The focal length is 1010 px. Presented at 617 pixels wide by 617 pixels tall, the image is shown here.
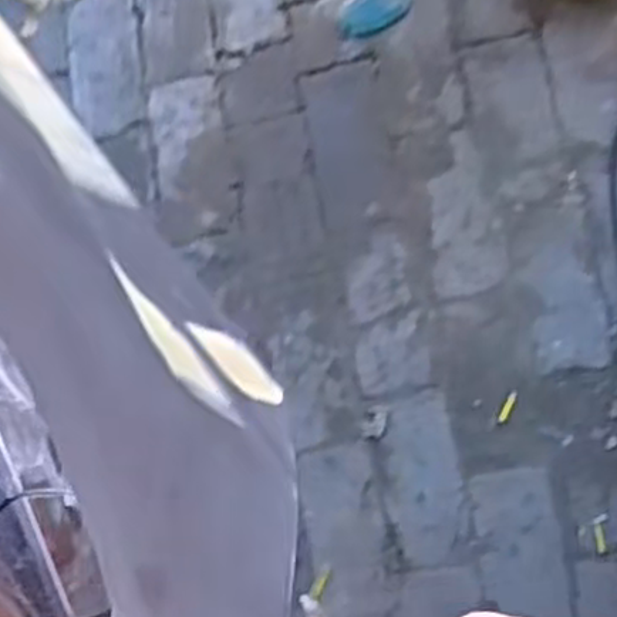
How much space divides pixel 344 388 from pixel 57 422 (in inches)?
37.05

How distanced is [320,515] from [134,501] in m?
0.926

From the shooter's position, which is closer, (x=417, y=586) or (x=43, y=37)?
(x=417, y=586)

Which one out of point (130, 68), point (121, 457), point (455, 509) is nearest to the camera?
point (121, 457)

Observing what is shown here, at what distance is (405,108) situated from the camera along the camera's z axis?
1382 mm

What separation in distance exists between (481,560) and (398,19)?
72.6 cm

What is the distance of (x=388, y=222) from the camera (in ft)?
4.494

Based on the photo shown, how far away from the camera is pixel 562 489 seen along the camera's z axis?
1.263 meters

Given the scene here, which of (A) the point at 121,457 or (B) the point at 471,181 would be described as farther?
(B) the point at 471,181

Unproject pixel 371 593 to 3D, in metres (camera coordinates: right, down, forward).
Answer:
(0.083, 0.380, 1.318)

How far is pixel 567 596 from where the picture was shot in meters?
1.225

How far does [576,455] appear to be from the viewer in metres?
1.262

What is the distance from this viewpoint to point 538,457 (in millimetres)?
1269

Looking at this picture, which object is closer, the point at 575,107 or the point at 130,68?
the point at 575,107

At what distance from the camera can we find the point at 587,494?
1250 millimetres

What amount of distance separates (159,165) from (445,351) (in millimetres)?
476

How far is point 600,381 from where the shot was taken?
1263mm

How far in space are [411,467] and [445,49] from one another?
0.552m

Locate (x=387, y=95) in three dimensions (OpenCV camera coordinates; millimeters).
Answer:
(109, -283, 1389)

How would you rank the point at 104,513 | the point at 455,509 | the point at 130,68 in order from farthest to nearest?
the point at 130,68 > the point at 455,509 > the point at 104,513

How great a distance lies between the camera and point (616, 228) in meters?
1.271

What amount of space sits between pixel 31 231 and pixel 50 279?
4.6 centimetres

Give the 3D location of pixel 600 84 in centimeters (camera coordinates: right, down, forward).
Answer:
(37.8, -28.9, 130.6)
